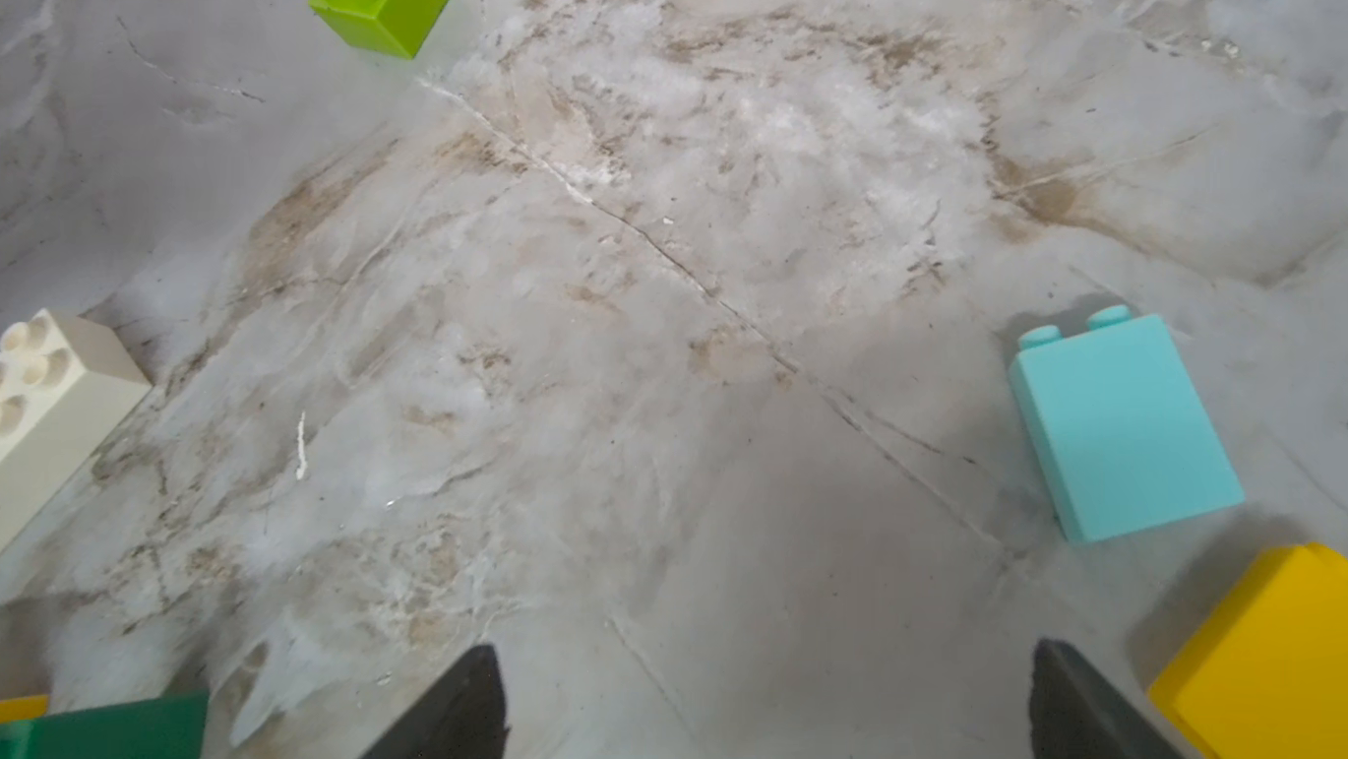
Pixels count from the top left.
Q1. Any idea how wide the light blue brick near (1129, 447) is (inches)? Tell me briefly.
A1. I'd say 1.3 in.

